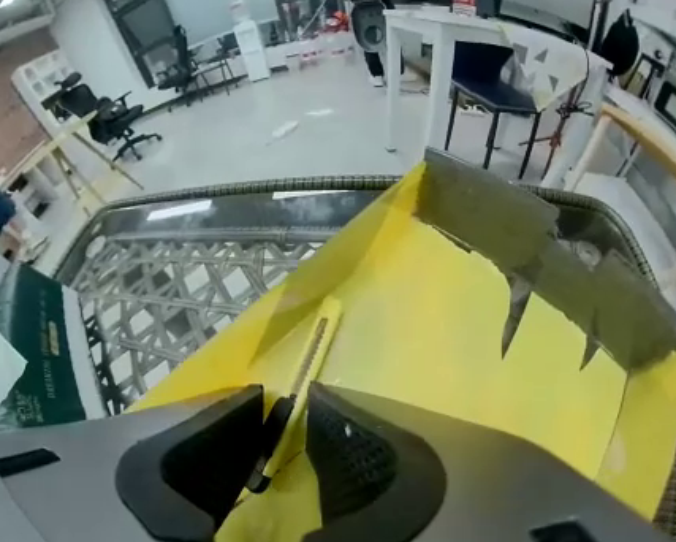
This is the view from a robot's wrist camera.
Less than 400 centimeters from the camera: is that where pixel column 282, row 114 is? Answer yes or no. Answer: Yes.
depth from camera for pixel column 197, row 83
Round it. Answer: Pixel column 197, row 83 sits about 262 centimeters away.
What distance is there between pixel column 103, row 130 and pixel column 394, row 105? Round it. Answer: approx 262 centimeters
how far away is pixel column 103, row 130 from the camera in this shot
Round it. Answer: Close to 142 centimeters.
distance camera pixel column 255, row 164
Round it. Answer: Maybe 142 centimeters.
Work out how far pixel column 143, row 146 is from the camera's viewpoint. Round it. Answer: Roughly 200 centimeters.
